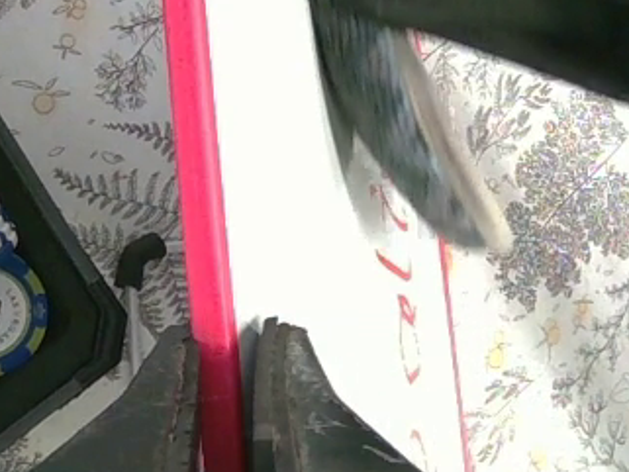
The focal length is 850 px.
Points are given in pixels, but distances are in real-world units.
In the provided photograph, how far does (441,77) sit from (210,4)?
0.327 metres

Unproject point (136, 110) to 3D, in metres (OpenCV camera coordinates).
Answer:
(-0.073, -0.051, 0.340)

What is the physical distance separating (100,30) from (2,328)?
0.450 feet

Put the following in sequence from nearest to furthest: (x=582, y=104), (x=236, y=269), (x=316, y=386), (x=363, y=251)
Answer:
(x=316, y=386) → (x=236, y=269) → (x=363, y=251) → (x=582, y=104)

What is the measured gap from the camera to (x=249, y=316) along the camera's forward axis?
134 mm

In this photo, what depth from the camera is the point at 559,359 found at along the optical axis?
48.0 cm

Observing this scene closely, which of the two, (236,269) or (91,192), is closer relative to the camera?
(236,269)

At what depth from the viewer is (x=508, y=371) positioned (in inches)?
17.90

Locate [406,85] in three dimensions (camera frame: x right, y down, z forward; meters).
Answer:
(0.022, -0.037, 0.208)

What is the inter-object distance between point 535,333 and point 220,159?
372 millimetres

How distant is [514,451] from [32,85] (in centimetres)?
30.6

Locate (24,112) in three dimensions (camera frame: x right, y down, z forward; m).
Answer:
(-0.110, -0.047, 0.312)

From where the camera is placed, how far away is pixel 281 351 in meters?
0.121

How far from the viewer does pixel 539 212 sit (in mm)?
482

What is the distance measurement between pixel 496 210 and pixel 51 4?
0.199 meters

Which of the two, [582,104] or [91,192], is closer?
[91,192]

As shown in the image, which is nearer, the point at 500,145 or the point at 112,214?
the point at 112,214

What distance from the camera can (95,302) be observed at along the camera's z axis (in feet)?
0.885

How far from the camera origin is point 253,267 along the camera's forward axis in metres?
0.141

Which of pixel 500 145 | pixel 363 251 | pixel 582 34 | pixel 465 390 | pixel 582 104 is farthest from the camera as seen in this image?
pixel 582 104

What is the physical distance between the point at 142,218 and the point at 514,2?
183 mm

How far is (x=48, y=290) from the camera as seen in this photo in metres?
0.266

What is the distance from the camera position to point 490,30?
209 mm
